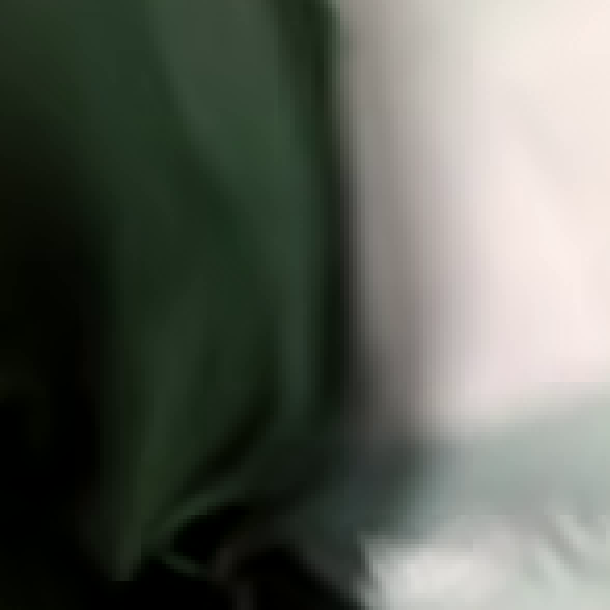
### What's the camera's distance to point column 512, row 76? [millimetres]
The camera is 119 mm from point column 512, row 76.

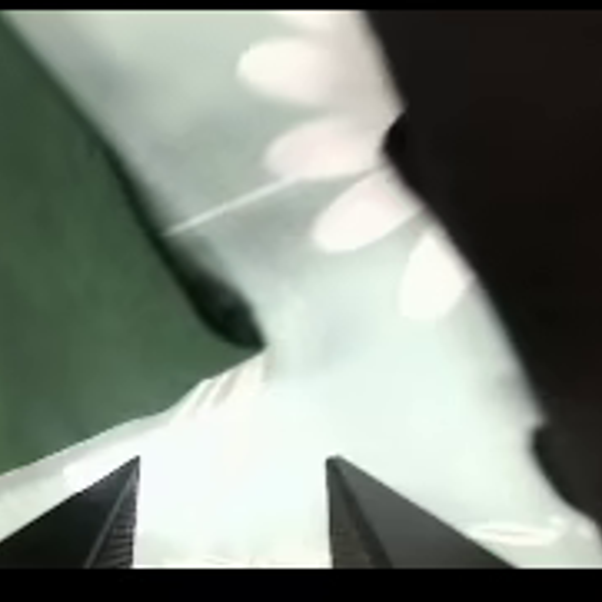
### What's the camera's distance to point column 367, row 530? [millimetres]
The camera is 159 mm from point column 367, row 530.

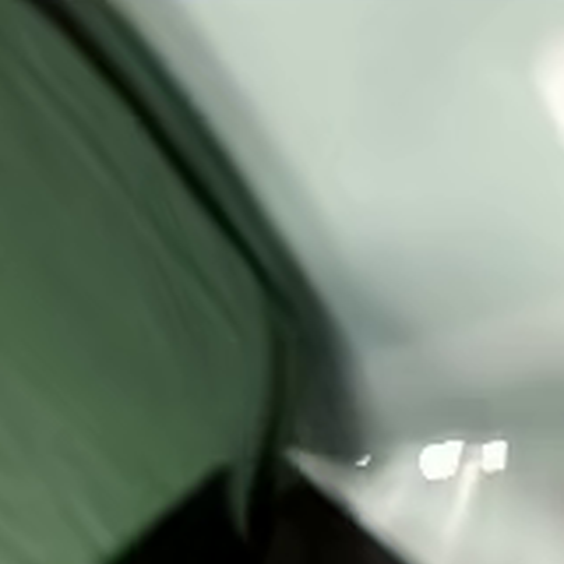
### What's the camera's distance to point column 463, row 400? [millimetres]
The camera is 153 mm from point column 463, row 400.

